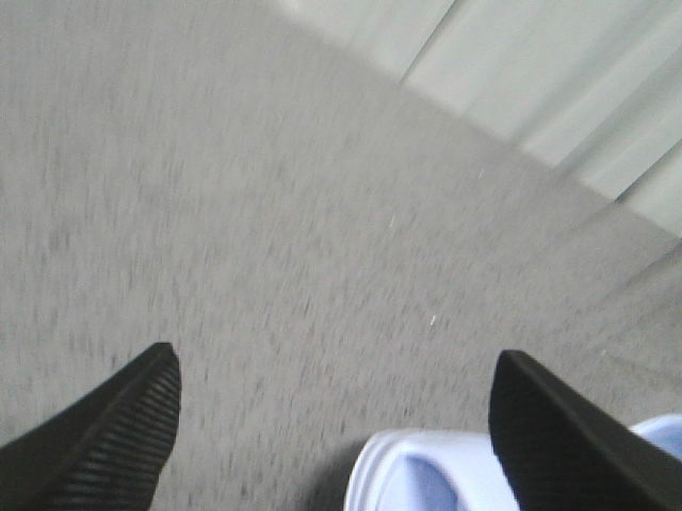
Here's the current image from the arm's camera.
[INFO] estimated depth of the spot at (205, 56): 38.0 cm
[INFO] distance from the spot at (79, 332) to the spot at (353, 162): 24.7 cm
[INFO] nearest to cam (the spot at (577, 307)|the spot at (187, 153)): the spot at (187, 153)
